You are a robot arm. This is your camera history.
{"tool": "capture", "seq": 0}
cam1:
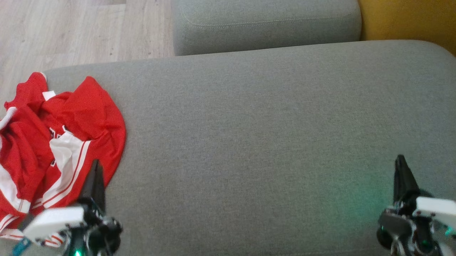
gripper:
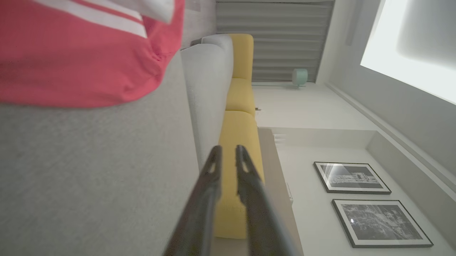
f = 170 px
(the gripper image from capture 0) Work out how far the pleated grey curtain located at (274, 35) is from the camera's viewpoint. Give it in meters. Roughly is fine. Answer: 3.3
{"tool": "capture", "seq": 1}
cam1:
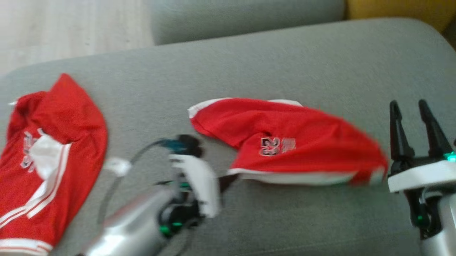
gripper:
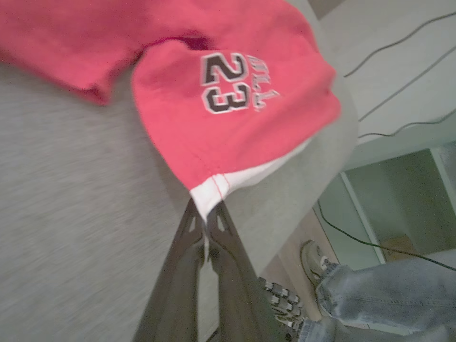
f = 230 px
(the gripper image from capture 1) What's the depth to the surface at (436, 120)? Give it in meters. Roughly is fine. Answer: 0.8
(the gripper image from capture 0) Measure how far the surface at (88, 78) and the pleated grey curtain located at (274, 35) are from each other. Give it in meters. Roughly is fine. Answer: 3.8
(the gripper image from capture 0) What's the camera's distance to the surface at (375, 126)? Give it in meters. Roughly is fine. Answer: 2.1
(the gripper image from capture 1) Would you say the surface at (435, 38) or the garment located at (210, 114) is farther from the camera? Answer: surface at (435, 38)
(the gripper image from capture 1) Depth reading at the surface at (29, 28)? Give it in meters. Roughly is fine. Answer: 0.1
